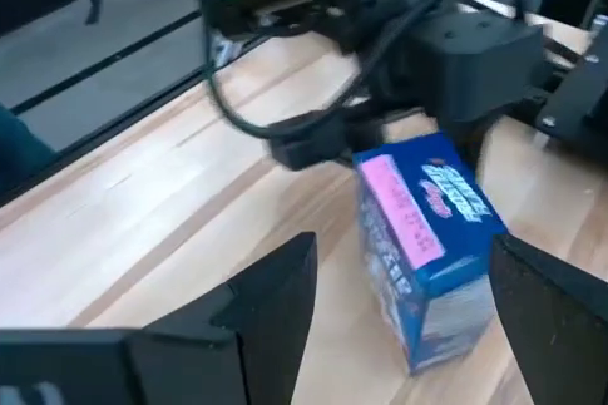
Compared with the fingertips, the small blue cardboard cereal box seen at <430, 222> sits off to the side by 0.6 in to the right.
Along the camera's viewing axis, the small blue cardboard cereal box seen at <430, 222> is 6.4 in out.
